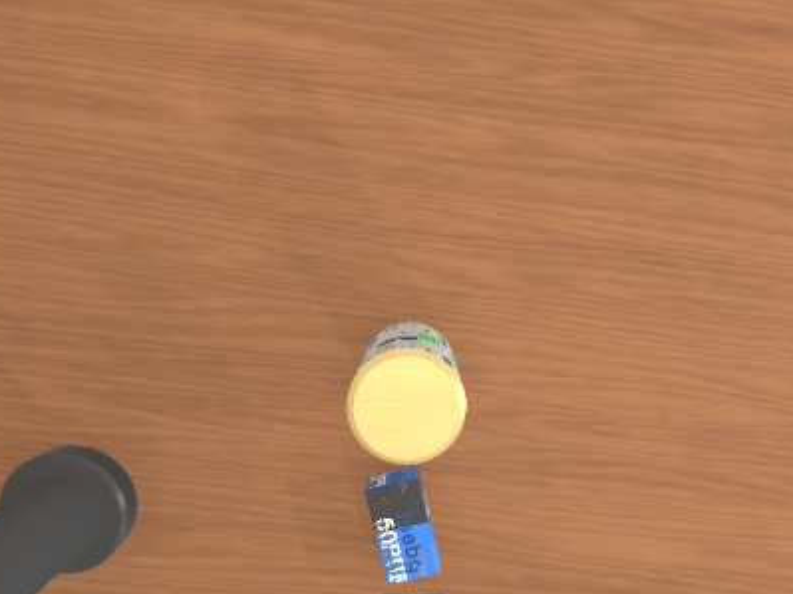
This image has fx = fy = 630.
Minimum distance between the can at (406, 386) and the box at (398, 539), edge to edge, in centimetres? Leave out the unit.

4

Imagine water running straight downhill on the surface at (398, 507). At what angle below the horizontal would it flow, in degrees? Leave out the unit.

0

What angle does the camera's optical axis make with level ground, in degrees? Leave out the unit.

85

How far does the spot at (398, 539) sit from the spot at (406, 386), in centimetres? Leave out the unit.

17

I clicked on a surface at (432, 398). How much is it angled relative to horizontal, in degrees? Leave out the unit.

0

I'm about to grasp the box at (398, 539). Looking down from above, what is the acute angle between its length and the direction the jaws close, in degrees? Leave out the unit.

78

